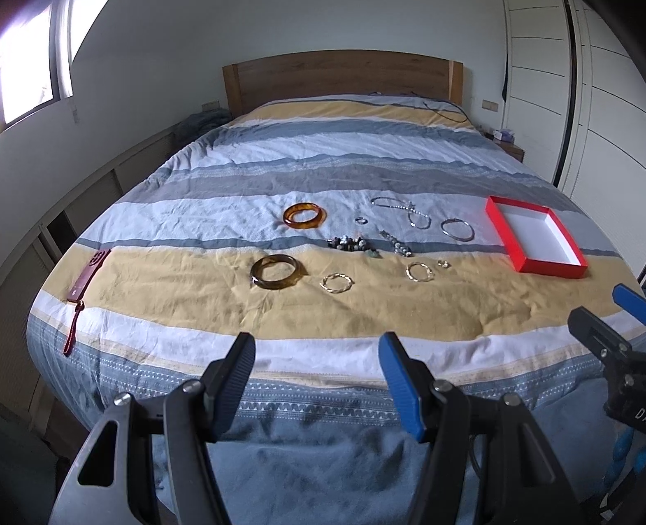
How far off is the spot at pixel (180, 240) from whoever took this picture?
0.453 metres.
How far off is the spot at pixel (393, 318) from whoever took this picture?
0.304 metres.
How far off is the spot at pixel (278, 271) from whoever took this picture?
0.378 metres.
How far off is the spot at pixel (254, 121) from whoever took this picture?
1.328 metres.
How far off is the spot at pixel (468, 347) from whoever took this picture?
0.259 metres.
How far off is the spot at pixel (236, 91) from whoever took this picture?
1.580 metres.
